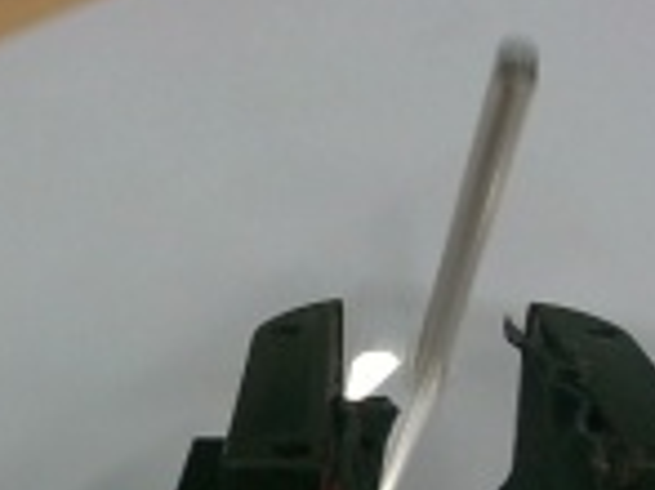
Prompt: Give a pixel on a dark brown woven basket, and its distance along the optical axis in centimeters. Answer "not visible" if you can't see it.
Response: not visible

Prompt: For this image, determine the depth of the pin. Use centimeters. Answer "not visible" if you can't see it.
Response: Roughly 20.5 cm from the viewpoint.

